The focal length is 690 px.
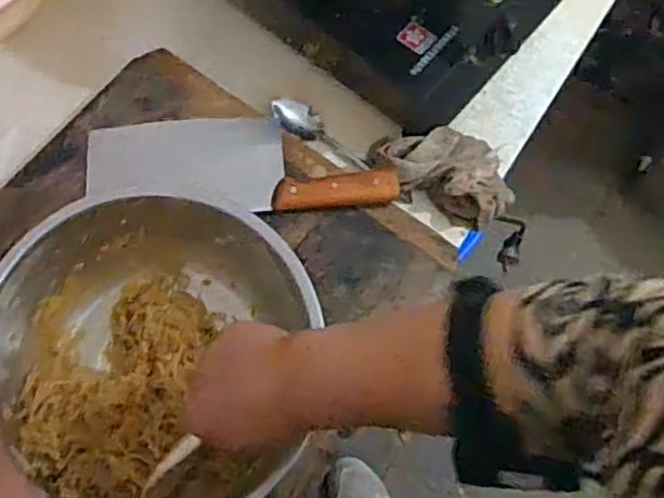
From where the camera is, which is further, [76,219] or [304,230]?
[304,230]

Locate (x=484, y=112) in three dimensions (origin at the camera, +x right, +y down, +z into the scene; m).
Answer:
(0.166, -0.153, 0.764)

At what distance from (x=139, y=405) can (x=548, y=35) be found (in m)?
0.603

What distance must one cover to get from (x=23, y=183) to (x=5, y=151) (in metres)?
0.102

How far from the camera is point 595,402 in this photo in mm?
321

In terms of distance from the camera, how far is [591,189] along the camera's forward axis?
157.4cm

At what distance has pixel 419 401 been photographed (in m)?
0.367

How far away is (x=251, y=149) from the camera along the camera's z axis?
67.2cm

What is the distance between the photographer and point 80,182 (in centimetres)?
66.0

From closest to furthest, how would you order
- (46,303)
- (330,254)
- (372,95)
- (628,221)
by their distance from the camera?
(46,303)
(330,254)
(372,95)
(628,221)

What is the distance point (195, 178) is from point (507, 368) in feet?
1.312

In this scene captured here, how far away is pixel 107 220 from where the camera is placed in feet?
1.889

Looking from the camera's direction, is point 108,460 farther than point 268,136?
No

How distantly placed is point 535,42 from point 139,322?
0.542 m

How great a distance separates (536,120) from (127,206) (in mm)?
451

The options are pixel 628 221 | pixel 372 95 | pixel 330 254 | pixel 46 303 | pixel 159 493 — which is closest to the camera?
pixel 159 493

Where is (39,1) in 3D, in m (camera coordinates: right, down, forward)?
(-0.349, -0.294, 0.773)

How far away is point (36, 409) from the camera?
547mm

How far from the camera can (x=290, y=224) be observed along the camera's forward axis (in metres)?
0.667

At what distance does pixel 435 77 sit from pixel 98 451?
48.3 centimetres

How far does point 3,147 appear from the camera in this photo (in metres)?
0.722

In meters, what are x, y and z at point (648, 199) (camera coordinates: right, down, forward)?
(0.657, -0.109, 1.494)

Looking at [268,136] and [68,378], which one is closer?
[68,378]
